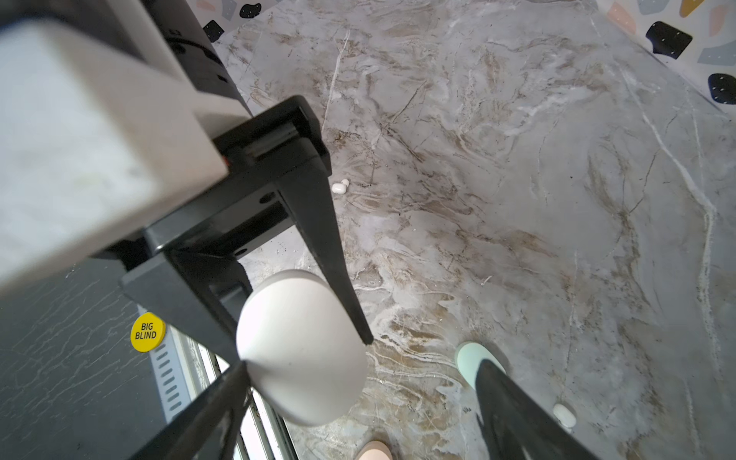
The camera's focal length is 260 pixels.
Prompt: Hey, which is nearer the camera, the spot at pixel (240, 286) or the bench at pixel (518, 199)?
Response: The spot at pixel (240, 286)

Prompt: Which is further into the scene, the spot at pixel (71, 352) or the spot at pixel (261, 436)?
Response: The spot at pixel (71, 352)

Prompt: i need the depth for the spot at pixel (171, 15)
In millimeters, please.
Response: Approx. 123 mm

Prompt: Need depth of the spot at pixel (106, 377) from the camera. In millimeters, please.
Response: Approx. 363 mm

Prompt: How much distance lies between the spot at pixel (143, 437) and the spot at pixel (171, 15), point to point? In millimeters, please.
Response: Approx. 458 mm

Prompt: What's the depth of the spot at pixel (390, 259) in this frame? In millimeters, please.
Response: Approx. 359 mm

